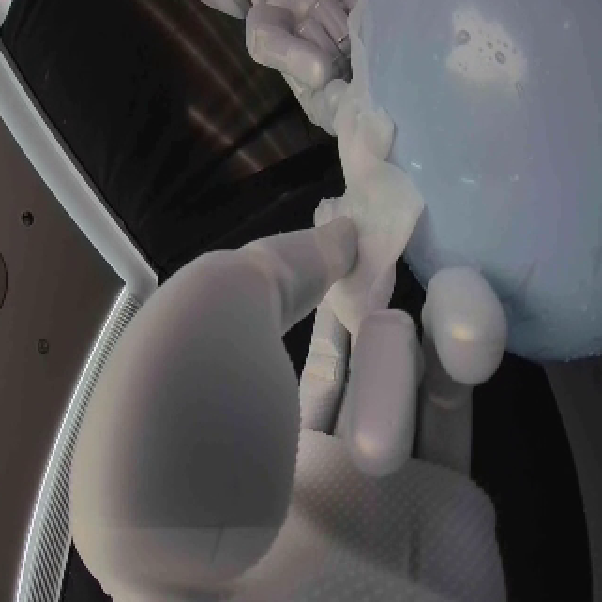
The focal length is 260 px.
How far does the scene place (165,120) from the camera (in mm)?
948

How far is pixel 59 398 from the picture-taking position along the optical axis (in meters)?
0.866

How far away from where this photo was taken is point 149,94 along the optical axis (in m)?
0.859

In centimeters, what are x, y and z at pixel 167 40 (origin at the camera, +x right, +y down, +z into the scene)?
(-50.3, -84.3, 72.9)

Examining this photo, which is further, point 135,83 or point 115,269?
point 115,269

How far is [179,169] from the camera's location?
1112mm

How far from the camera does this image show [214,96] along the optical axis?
902 millimetres

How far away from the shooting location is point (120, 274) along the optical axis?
50.49 inches

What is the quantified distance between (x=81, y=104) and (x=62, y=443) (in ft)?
4.483

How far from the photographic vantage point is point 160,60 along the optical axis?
0.776 m

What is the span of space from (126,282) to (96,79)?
93.2 centimetres

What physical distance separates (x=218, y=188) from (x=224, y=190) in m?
0.030

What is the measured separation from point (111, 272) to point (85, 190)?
0.416 m

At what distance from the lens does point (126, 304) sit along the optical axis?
4.328 feet

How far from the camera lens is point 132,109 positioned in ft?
2.911

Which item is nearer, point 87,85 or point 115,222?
point 87,85

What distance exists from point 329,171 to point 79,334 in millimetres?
1423

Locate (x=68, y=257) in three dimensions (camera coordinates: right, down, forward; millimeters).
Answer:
(-1181, -190, 960)

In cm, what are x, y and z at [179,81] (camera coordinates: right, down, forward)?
(-48.8, -74.3, 84.3)

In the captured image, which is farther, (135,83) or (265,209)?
(265,209)

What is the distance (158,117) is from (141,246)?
740mm
